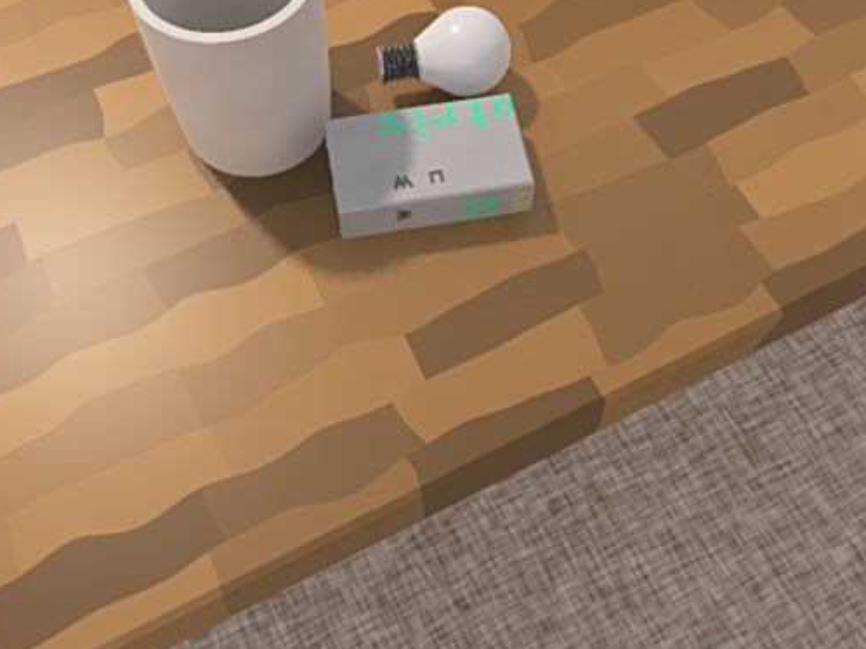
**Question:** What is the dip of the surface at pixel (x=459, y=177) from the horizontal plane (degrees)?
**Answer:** 0°

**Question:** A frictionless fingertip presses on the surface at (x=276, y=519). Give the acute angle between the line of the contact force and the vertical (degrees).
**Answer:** 0°

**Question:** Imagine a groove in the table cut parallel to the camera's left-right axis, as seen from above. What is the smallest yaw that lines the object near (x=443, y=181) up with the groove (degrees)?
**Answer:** 10°

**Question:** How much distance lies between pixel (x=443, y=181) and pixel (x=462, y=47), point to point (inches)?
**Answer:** 1.7 in

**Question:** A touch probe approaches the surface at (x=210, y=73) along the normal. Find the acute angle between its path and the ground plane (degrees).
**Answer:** 1°

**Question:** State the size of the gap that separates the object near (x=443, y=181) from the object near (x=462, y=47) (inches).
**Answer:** 0.2 in

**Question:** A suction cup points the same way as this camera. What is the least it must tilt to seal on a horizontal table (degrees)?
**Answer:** 26°

